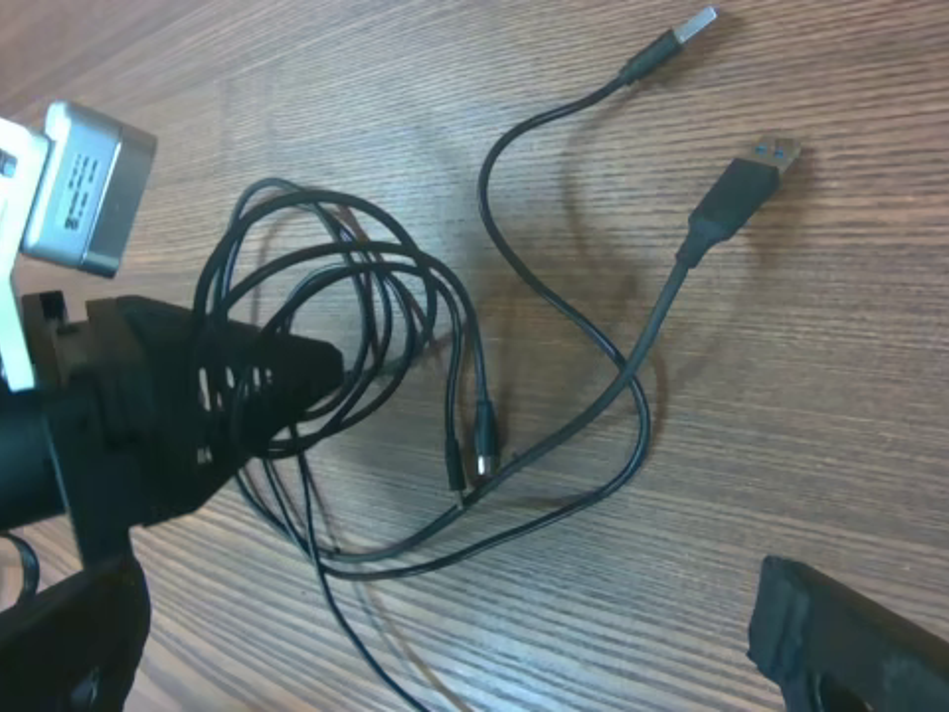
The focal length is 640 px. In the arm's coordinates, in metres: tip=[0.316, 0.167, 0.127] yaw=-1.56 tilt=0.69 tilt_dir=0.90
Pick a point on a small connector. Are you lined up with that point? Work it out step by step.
Small connector: pixel (746, 186)
Where the gripper would land if lowered vertically: (689, 457)
Gap right in the picture ≈ 0.019 m
Gap up in the picture ≈ 0.083 m
Picture right, in the arm's axes = (cos(yaw), sin(yaw)) = (cos(-1.56), sin(-1.56)) = (0.011, -1.000)
Picture up, in the arm's axes = (-sin(yaw), cos(yaw)) = (1.000, 0.011)
Move = gap right * picture right + gap up * picture up = 0.019 * (0.011, -1.000) + 0.083 * (1.000, 0.011) = (0.083, -0.018) m
New position = tip + move = (0.316, 0.167) + (0.083, -0.018) = (0.399, 0.149) m
Distance to move = sqrt(0.083^2 + (-0.018)^2) = 0.085 m
Lined up (within 0.02 m)? 0.085 >= 0.02, so no
